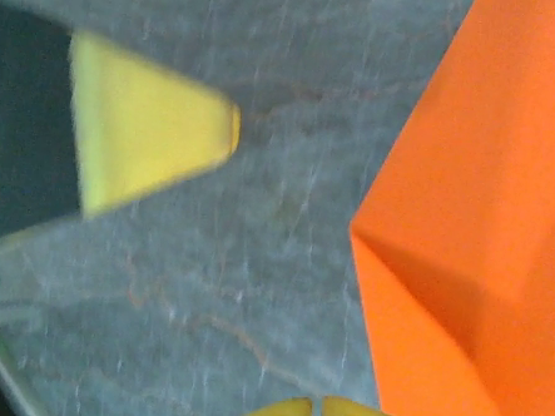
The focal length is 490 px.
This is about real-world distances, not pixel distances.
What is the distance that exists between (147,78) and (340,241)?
3.85 inches

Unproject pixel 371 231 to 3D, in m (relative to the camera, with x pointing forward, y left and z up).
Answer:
(0.172, -0.034, -0.008)

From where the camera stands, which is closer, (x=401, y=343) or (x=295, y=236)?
(x=401, y=343)

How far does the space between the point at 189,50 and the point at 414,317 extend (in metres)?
0.167

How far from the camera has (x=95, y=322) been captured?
0.255 meters

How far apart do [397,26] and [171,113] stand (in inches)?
4.24

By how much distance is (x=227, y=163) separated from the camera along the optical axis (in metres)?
0.219

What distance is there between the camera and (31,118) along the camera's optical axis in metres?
0.098

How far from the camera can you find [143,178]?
0.108 metres

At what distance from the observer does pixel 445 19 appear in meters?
0.170

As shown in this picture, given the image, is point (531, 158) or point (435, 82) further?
point (435, 82)

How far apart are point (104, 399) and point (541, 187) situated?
0.218m

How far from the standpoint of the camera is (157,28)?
263 mm

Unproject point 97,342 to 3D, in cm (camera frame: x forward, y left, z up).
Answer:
(25.3, 9.2, -6.9)

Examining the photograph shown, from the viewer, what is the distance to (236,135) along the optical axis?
0.125 m

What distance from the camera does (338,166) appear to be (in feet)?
0.610

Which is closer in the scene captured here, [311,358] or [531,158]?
[531,158]

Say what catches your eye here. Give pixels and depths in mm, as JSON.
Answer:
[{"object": "paper", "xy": [550, 254], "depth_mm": 138}]
